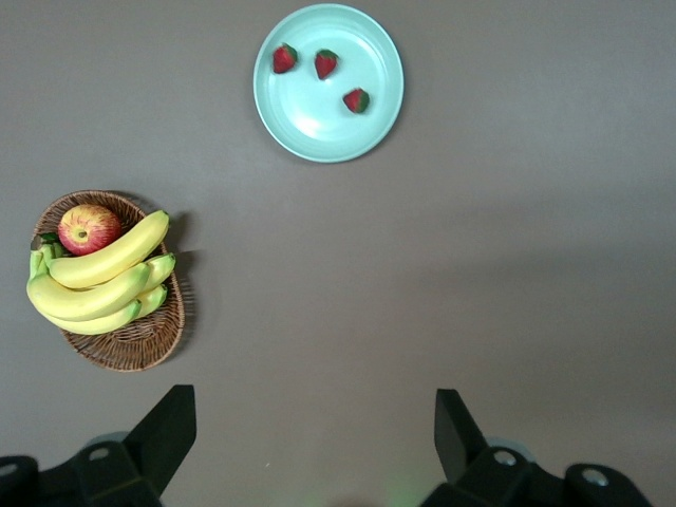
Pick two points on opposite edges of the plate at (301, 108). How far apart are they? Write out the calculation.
Actual span: about 19.9 cm
Edges: (254, 82), (402, 82)
Apparent span = 402 - 254 = 148 px
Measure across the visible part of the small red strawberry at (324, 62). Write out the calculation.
Actual span: about 3.4 cm
Edges: (318, 75), (330, 51)
Apparent span = sqrt((330 - 318)^2 + (75 - 51)^2) = 27 px
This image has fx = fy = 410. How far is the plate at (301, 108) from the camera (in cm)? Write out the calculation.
Distance from the camera = focal length * actual span / apparent span = 410 * 19.9 / 148 = 55.1 cm
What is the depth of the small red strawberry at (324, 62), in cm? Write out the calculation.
Distance from the camera = focal length * actual span / apparent span = 410 * 3.4 / 27 = 51.6 cm
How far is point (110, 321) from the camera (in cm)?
55.9
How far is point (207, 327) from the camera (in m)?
0.64
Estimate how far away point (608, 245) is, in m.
0.58
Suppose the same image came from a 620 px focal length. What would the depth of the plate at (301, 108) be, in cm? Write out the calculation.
Distance from the camera = focal length * actual span / apparent span = 620 * 19.9 / 148 = 83.4 cm
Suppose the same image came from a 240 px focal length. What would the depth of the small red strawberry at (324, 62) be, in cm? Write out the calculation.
Distance from the camera = focal length * actual span / apparent span = 240 * 3.4 / 27 = 30.2 cm
